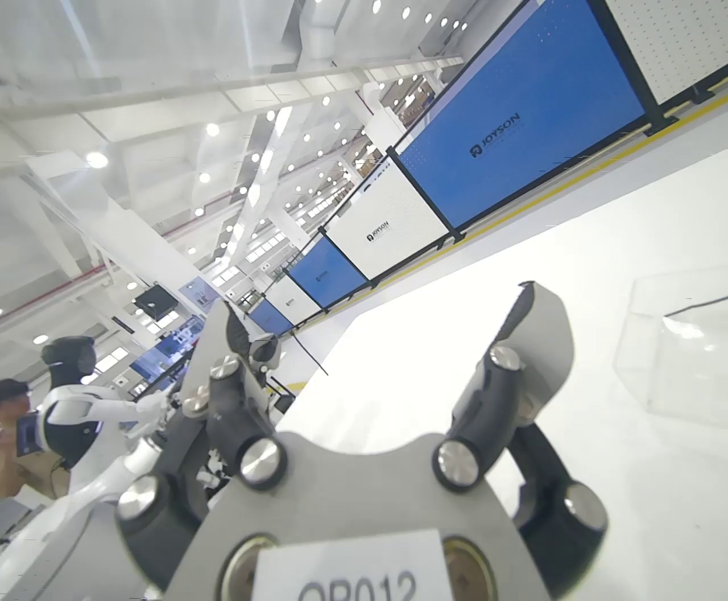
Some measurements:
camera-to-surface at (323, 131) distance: 7.12 metres
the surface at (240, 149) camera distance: 6.19 metres
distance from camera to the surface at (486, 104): 1.85 metres
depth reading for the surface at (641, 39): 1.31 metres
